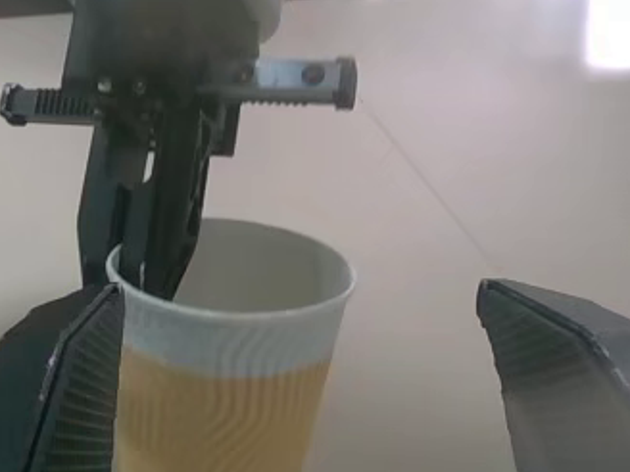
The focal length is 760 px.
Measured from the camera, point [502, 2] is 887 millimeters away.
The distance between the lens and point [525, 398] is 91 millimeters.
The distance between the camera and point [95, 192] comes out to 218 millimeters.
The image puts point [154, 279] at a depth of 209 millimeters.
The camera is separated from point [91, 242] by 217 millimeters.
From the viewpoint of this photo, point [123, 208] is 216 millimeters away.
